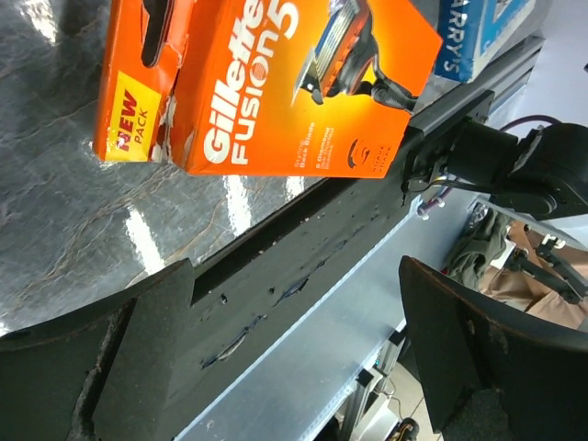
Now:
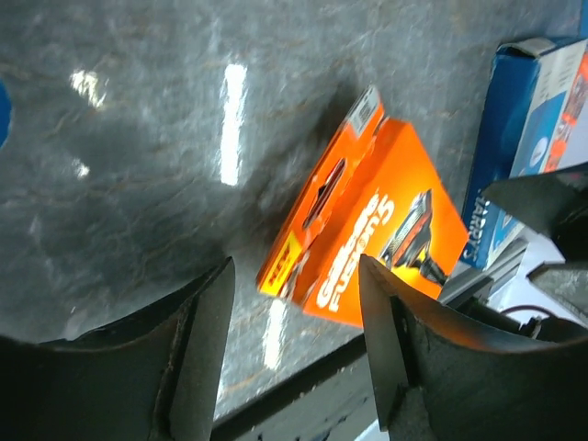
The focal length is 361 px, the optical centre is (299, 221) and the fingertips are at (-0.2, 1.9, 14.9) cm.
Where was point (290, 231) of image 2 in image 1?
[118, 70]
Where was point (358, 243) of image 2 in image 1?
[251, 72]
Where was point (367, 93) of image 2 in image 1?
out of view
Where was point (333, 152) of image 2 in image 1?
out of view
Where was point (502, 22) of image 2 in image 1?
out of view
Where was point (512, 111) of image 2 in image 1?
out of view
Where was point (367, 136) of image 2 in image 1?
out of view
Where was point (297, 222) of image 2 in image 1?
[125, 56]
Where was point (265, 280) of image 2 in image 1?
[106, 145]
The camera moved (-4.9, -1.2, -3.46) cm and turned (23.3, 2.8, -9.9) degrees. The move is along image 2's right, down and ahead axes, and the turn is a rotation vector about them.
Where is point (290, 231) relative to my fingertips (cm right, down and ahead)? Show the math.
Same point in image 1: (118, 70)
Lens distortion: small
Without the rotation = (118, 70) rotated by (-23.3, -2.8, 9.9) degrees = (128, 195)
Shift in x = 128 - 290 = -162 px
Pixels from centre = 128 - 299 = -171 px
Depth = (focal length * move right - pixels from centre * move ahead) / shift = (361 * (-4.9) - (-171) * (-3.46)) / (-162) = (-1768.9 - 591.66) / (-162) = -2360.56 / (-162) = 14.6 cm
Right of the camera = (x - centre x) * depth / focal length = (290 - 299) * 14.6 / 361 = -0.4 cm
Down from the camera = (y - centre y) * depth / focal length = (231 - 221) * 14.6 / 361 = 0.4 cm
From the fingertips = (right, down, depth) - fingertips = (-0.4, 0.4, 14.6) - (-0.2, 1.9, 14.9) = (-0.2, -1.5, -0.3) cm
Between the fingers? maybe
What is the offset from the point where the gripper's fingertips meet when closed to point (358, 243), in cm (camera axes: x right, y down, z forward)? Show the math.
Same point in image 1: (251, 72)
Lens distortion: small
Without the rotation = (251, 72) rotated by (-23.3, -2.8, 9.9) degrees = (250, 219)
Shift in x = 250 - 358 = -108 px
Pixels from centre = 250 - 299 = -49 px
Depth = (focal length * move right - pixels from centre * move ahead) / shift = (361 * (-4.9) - (-49) * (-3.46)) / (-108) = (-1768.9 - 169.54) / (-108) = -1938.44 / (-108) = 17.9 cm
Right of the camera = (x - centre x) * depth / focal length = (358 - 299) * 17.9 / 361 = 2.9 cm
Down from the camera = (y - centre y) * depth / focal length = (243 - 221) * 17.9 / 361 = 1.1 cm
From the fingertips = (right, down, depth) - fingertips = (2.9, 1.1, 17.9) - (-0.2, 1.9, 14.9) = (3.1, -0.8, 3.0) cm
Between the fingers? no
